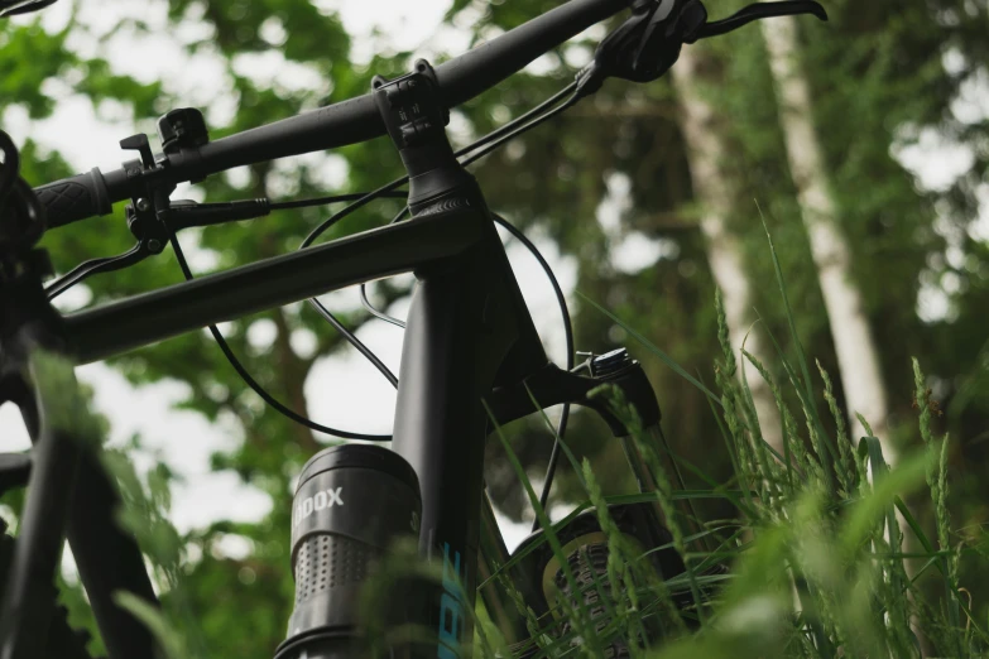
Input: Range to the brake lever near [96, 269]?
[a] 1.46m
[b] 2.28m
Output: [a]
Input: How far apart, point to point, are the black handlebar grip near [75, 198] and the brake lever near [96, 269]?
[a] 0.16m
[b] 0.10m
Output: [b]
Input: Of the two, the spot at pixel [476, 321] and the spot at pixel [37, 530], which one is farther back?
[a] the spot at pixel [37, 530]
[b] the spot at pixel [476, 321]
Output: [b]
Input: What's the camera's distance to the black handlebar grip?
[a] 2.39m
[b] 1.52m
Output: [b]
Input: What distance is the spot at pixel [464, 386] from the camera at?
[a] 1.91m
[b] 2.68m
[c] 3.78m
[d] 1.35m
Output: [d]
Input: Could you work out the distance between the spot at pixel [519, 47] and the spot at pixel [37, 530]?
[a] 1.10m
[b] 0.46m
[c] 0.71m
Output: [c]
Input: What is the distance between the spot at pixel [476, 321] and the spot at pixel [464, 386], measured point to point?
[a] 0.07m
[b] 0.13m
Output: [a]
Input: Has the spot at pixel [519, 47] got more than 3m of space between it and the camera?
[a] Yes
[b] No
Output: [b]
